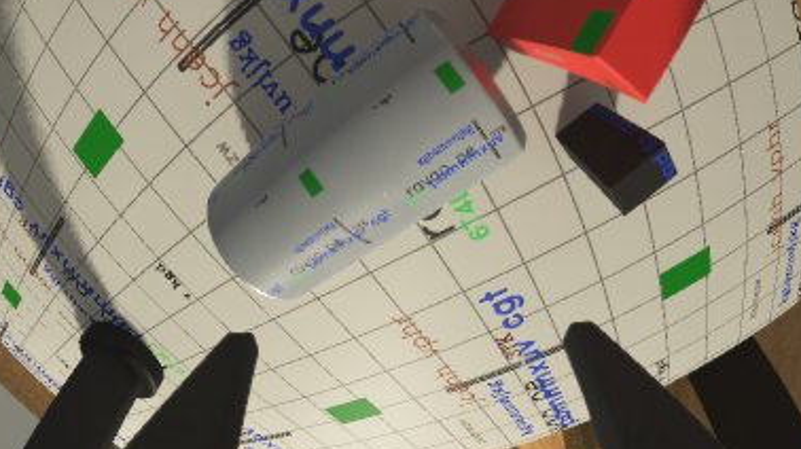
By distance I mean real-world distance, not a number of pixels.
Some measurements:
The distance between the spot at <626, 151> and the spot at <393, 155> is 9 cm.
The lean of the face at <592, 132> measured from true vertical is 0°.
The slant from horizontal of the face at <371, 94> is 38°.
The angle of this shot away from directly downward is 30°.
